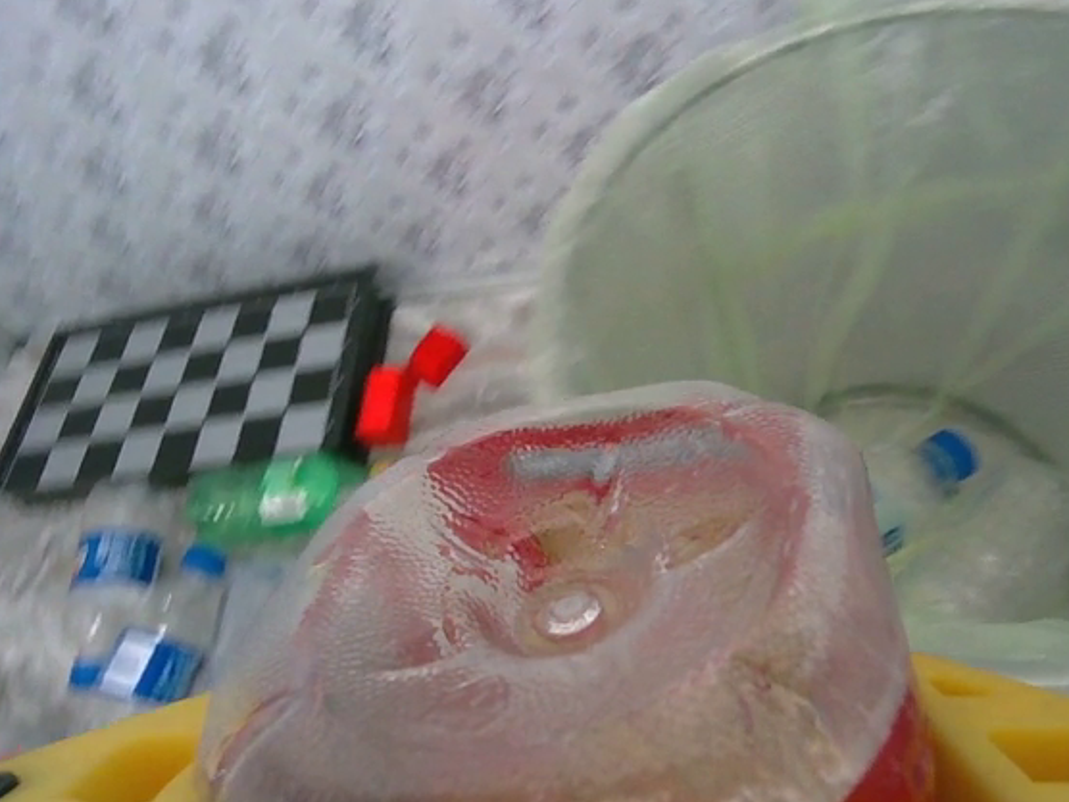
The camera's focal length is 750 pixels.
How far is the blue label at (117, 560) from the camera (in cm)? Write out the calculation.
True size ≈ 4.0 cm
Edges: (117, 529), (117, 581)
Size in the image = 581 - 529 = 52 px
Depth = focal length * true size / size in the image = 750 * 4.0 / 52 = 57.7 cm
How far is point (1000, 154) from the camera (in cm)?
32.9
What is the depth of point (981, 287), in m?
0.396
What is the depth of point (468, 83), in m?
0.534
